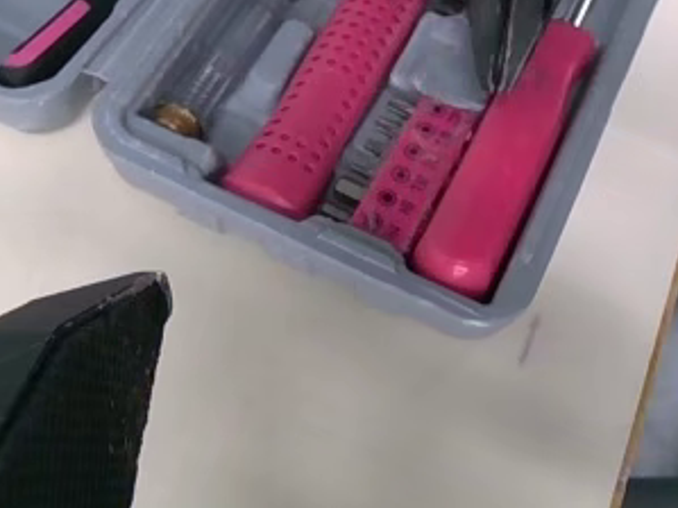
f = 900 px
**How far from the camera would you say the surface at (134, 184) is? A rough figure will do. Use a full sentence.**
The surface at (134, 184) is at a depth of 0.23 m.

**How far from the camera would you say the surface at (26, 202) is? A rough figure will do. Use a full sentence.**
The surface at (26, 202) is at a depth of 0.23 m.

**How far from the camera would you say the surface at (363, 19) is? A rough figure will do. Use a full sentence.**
The surface at (363, 19) is at a depth of 0.25 m.

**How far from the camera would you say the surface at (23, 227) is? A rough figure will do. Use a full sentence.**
The surface at (23, 227) is at a depth of 0.23 m.

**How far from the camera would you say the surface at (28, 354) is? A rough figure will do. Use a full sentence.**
The surface at (28, 354) is at a depth of 0.07 m.

